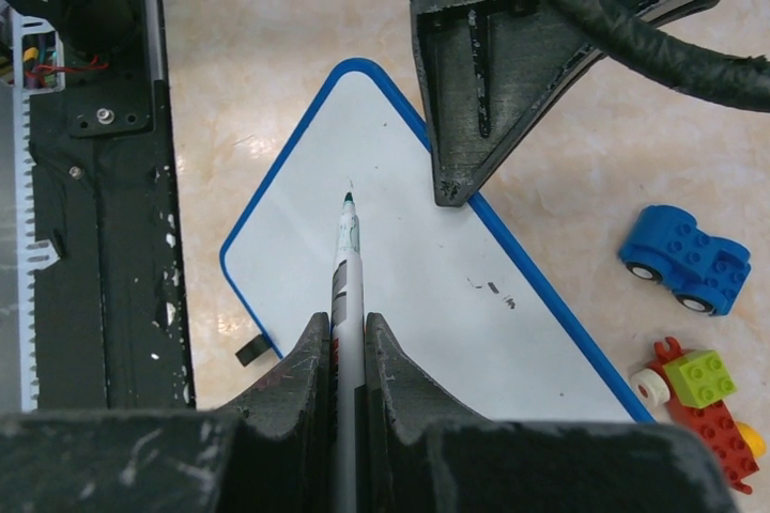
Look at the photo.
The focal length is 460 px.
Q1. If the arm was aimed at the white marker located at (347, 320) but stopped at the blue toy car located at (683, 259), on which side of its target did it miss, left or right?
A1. Right

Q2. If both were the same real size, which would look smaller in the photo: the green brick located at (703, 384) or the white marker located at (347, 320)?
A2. The green brick

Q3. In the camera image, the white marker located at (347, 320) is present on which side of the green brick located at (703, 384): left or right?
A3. Left

